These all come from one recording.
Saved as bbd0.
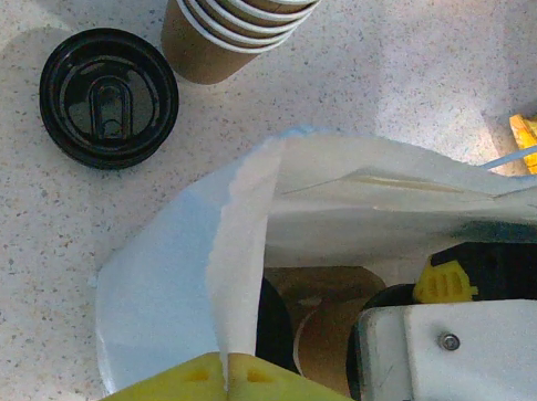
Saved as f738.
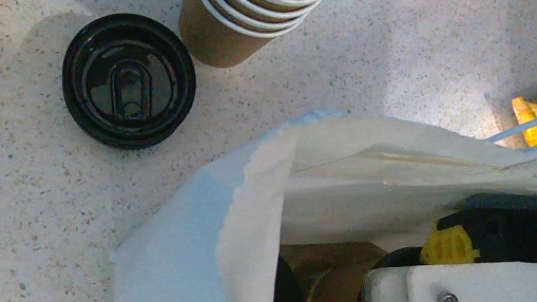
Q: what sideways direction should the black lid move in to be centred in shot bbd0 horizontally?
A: right
